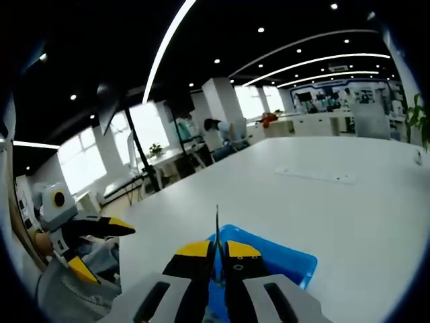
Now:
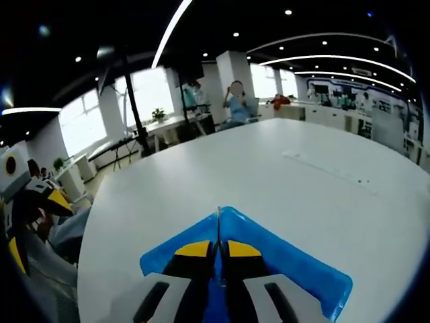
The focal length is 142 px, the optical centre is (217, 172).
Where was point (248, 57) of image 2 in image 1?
[232, 80]
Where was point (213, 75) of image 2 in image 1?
[201, 104]
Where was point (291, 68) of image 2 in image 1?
[273, 83]
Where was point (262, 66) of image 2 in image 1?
[246, 87]
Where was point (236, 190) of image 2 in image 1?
[242, 205]
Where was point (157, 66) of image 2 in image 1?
[148, 101]
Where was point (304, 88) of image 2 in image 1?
[289, 100]
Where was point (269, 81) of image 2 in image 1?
[254, 100]
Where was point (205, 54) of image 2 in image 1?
[191, 84]
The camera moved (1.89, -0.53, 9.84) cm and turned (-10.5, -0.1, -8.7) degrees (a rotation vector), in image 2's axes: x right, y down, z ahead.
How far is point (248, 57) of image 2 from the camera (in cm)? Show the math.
Same point in image 1: (232, 80)
Lens distortion: too large to triangulate
Estimated depth ~ 340.6 cm
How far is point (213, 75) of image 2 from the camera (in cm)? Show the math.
Same point in image 1: (201, 104)
Lens distortion: too large to triangulate
Estimated depth ~ 375.1 cm
